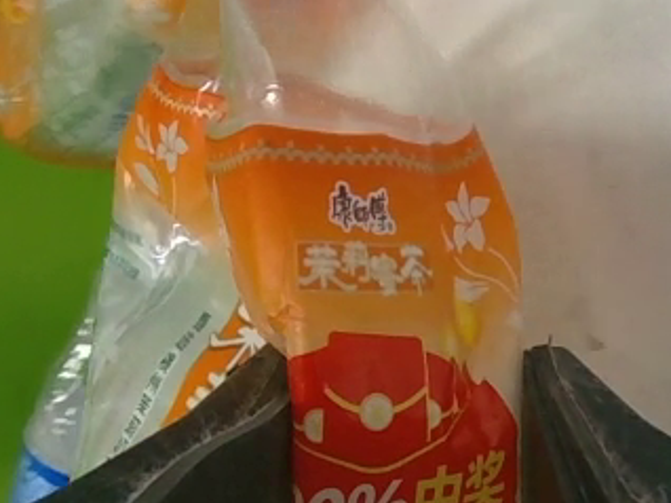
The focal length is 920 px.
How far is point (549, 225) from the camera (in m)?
0.19
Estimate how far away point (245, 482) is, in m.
0.09
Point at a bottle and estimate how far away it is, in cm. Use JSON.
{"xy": [368, 222], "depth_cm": 12.8}
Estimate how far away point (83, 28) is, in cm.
25.1
